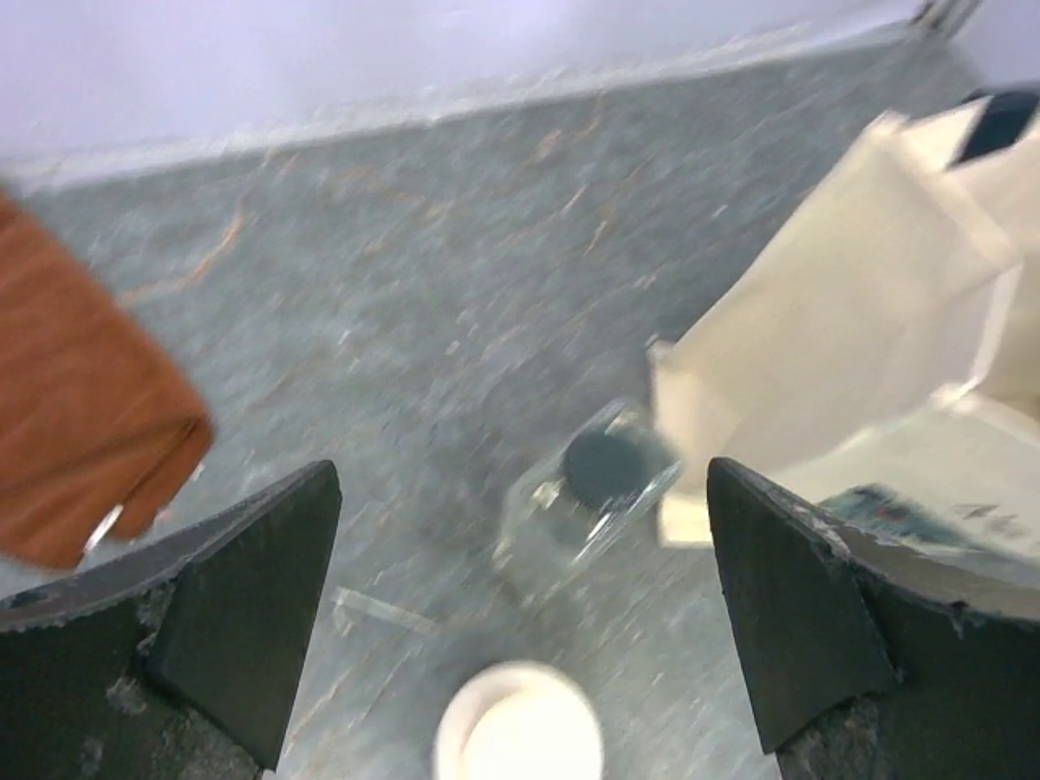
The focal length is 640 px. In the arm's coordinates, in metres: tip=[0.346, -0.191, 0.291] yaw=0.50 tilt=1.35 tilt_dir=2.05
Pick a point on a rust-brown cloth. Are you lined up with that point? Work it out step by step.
Rust-brown cloth: pixel (106, 429)
Spot straight below the gripper: (479, 618)
Gap right in the picture ~ -0.243 m
Gap up in the picture ~ 0.110 m
Picture right, in the arm's axes = (cos(yaw), sin(yaw)) = (cos(0.50), sin(0.50)) = (0.878, 0.479)
Picture up, in the arm's axes = (-sin(yaw), cos(yaw)) = (-0.479, 0.878)
Move = gap right * picture right + gap up * picture up = -0.243 * (0.878, 0.479) + 0.110 * (-0.479, 0.878) = (-0.266, -0.020) m
Target = tip + move = (0.346, -0.191) + (-0.266, -0.020) = (0.080, -0.211) m
Distance to move = sqrt((-0.266)**2 + (-0.020)**2) = 0.267 m
Lined up (within 0.02 m)? 0.267 >= 0.02, so no
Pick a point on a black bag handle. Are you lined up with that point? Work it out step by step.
Black bag handle: pixel (1009, 112)
Spot straight below the gripper: (479, 618)
Gap right in the picture ~ 0.211 m
Gap up in the picture ~ 0.174 m
Picture right, in the arm's axes = (cos(yaw), sin(yaw)) = (cos(0.50), sin(0.50)) = (0.878, 0.479)
Picture up, in the arm's axes = (-sin(yaw), cos(yaw)) = (-0.479, 0.878)
Move = gap right * picture right + gap up * picture up = 0.211 * (0.878, 0.479) + 0.174 * (-0.479, 0.878) = (0.102, 0.254) m
Target = tip + move = (0.346, -0.191) + (0.102, 0.254) = (0.448, 0.063) m
Distance to move = sqrt(0.102**2 + 0.254**2) = 0.274 m
Lined up (within 0.02 m)? 0.274 >= 0.02, so no
